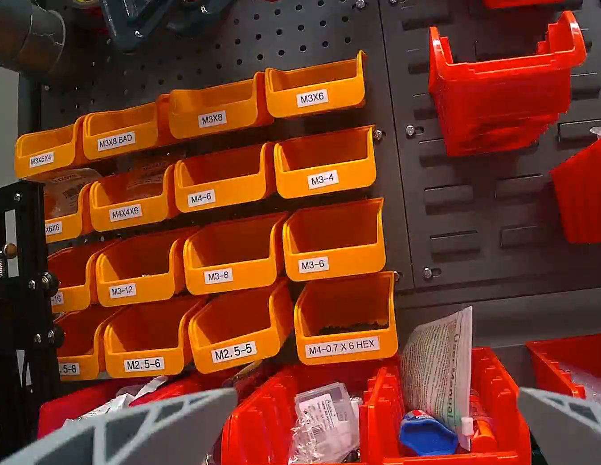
Euclidean distance pixel [200, 56] to pixel [386, 158] (centimetres) = 25.5
Euclidean distance pixel [416, 110] to pixel [43, 347] (centimetres) = 43.4
Euclidean distance pixel [50, 212] to pixel [63, 302] (centimetres) = 11.1
pixel [43, 347] z-depth (centimetres) = 40.1
